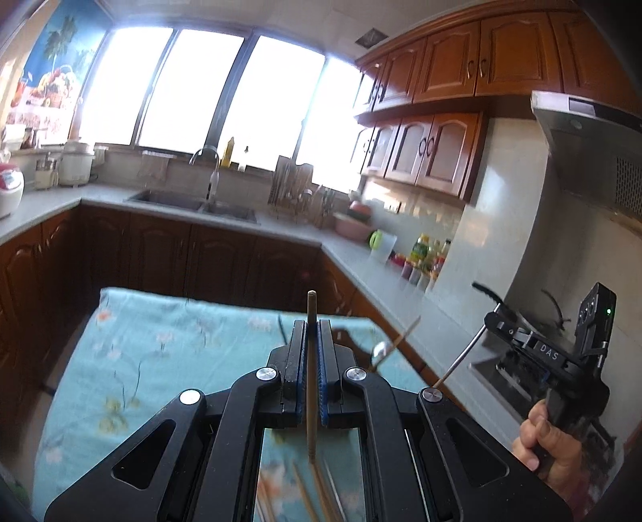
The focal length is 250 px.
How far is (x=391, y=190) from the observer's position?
1739mm

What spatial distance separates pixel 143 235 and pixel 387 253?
136.3cm

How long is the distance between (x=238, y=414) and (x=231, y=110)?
2030mm

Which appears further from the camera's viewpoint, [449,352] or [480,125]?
[480,125]

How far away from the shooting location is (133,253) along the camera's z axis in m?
1.094

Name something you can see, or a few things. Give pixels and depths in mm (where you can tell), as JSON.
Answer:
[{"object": "wooden chopstick", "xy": [311, 361]}, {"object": "dish rack", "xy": [293, 189], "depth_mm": 1598}, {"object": "floral blue cloth", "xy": [160, 353], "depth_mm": 395}, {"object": "sink", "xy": [192, 201], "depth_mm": 1445}]

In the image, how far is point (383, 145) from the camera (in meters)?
1.424

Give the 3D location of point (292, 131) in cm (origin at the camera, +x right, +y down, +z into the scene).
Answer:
(-13.4, -105.6, 178.0)

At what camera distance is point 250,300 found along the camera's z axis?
4.647ft

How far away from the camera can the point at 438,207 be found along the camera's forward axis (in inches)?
50.93

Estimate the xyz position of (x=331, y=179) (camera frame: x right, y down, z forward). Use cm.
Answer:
(18.6, -71.0, 200.8)

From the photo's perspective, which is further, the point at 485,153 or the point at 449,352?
the point at 485,153

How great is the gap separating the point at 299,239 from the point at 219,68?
5.086 feet

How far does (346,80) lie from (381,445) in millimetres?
2357

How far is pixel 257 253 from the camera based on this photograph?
4.323ft

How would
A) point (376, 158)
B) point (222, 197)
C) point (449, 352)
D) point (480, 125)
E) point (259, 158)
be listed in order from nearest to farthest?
point (449, 352), point (480, 125), point (376, 158), point (222, 197), point (259, 158)

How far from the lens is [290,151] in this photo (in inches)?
72.17

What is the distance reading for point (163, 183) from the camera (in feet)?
4.791
